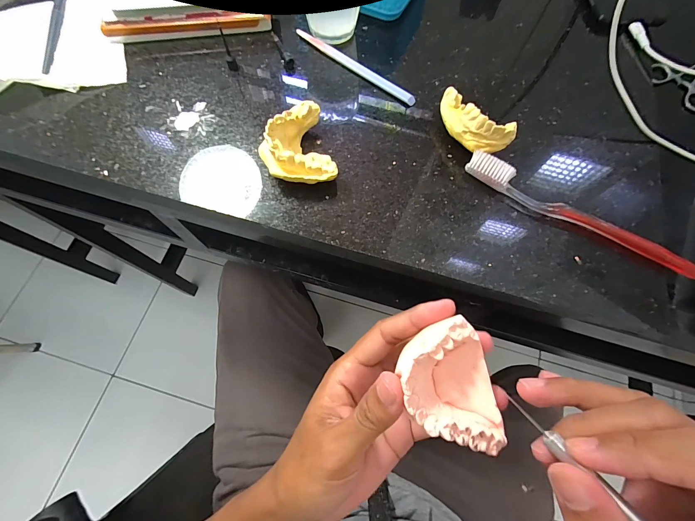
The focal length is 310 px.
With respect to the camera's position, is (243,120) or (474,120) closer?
(474,120)

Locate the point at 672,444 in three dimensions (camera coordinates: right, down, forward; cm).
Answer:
(11.3, 6.4, 10.8)

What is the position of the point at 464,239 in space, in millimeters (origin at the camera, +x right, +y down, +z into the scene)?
(91, -16, 241)

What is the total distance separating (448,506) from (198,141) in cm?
48.5

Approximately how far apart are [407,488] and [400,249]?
0.315 metres

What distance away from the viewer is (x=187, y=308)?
0.972 meters

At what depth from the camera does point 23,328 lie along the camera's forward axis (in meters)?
1.071

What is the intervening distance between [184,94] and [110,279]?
3.095ft

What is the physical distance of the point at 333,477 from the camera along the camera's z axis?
0.533 feet

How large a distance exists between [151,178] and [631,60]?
1.584 feet

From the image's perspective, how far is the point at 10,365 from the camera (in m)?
0.972

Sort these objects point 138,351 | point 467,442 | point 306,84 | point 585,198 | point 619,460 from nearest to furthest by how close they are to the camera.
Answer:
point 619,460, point 467,442, point 585,198, point 306,84, point 138,351

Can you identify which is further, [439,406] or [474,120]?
[474,120]

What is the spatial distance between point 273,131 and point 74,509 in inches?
19.79

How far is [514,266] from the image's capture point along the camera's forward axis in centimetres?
23.4

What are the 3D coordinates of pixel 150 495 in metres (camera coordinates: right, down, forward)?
(-0.309, 0.367, 0.484)

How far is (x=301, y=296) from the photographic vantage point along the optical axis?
0.541m

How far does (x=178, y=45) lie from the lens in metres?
0.301

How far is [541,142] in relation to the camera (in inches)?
10.88

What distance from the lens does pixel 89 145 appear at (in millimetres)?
259

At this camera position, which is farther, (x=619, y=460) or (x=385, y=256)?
(x=385, y=256)

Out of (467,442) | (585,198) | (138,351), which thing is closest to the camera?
(467,442)
